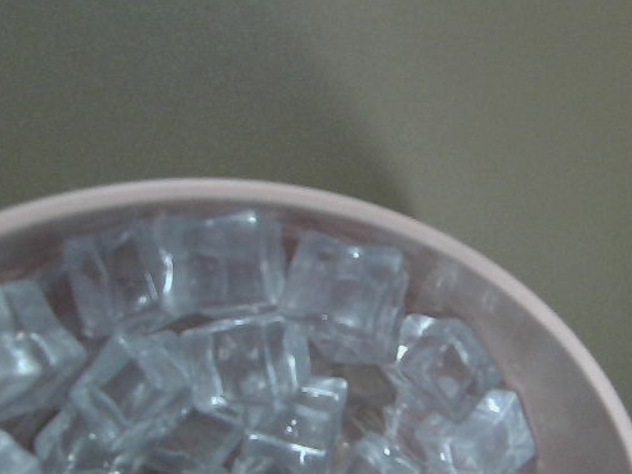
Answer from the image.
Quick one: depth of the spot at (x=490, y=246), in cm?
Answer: Approx. 21.6 cm
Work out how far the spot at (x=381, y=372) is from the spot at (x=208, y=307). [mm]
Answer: Approx. 59 mm
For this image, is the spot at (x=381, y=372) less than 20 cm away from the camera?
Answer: Yep
